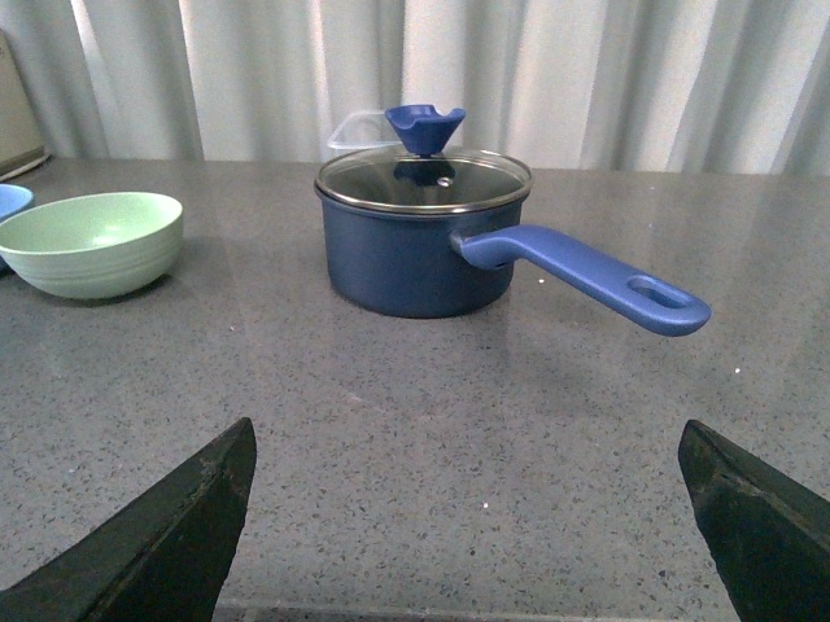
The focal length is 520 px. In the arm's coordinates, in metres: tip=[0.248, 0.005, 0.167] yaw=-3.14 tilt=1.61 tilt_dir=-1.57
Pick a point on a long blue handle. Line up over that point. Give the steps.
Long blue handle: pixel (590, 275)
Going straight down, the gripper lands: below the image
Error right in the image ≈ 0.075 m
Error up in the image ≈ 0.154 m
Image right, in the arm's axes = (cos(yaw), sin(yaw)) = (cos(-3.14), sin(-3.14)) = (-1.000, -0.002)
Image up, in the arm's axes = (-sin(yaw), cos(yaw)) = (0.002, -1.000)
Move = error right · image right + error up · image up = 0.075 · (-1.000, -0.002) + 0.154 · (0.002, -1.000) = (-0.075, -0.154) m
New position = tip + move = (0.248, 0.005) + (-0.075, -0.154) = (0.173, -0.149) m
Length of the move = √((-0.075)² + (-0.154)²) = 0.171 m
Lined up already (within 0.02 m)? 0.171 ≥ 0.02, so no
